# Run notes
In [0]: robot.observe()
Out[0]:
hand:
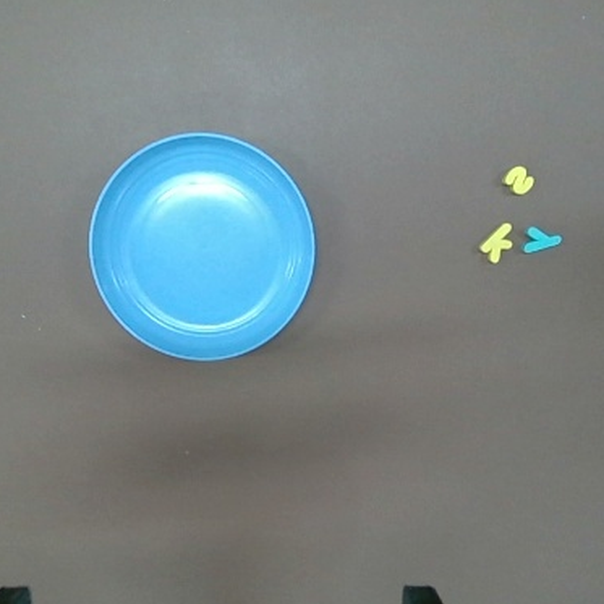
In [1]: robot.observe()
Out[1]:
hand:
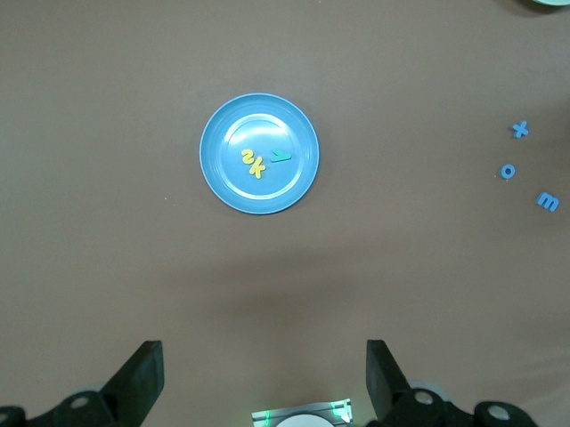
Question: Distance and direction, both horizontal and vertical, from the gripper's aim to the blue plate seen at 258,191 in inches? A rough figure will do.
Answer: left 2 in, up 3 in

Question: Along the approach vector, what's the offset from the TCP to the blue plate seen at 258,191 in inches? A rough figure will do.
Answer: 17 in

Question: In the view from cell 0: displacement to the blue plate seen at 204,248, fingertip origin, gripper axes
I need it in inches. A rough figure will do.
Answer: left 2 in, up 5 in, forward 16 in

